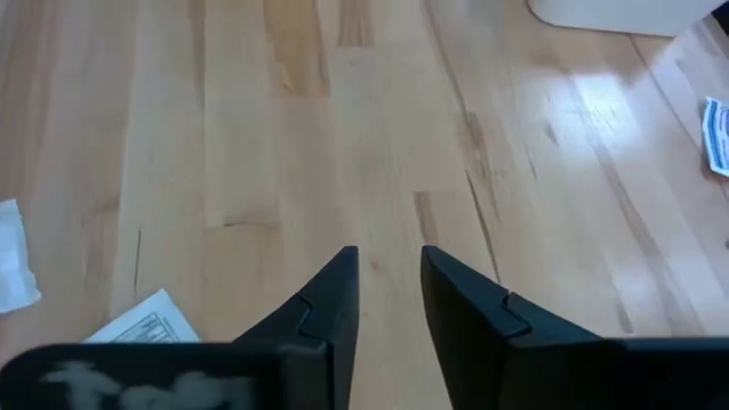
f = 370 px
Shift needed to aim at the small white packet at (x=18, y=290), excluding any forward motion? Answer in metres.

left by 0.181, then down by 0.049

